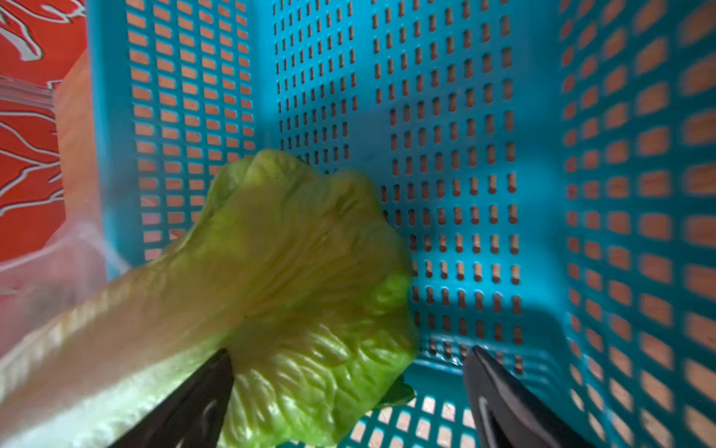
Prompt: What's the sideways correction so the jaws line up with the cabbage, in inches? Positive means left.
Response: +1.3

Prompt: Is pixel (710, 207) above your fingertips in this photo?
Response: yes

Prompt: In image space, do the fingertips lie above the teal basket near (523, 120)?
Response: no

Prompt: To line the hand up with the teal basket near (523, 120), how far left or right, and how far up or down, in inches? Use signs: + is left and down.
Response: (-3.5, -2.8)

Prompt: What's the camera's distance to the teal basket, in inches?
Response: 5.2

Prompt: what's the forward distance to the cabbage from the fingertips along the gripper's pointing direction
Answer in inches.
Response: 1.1

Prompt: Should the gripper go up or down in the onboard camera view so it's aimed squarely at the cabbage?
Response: up

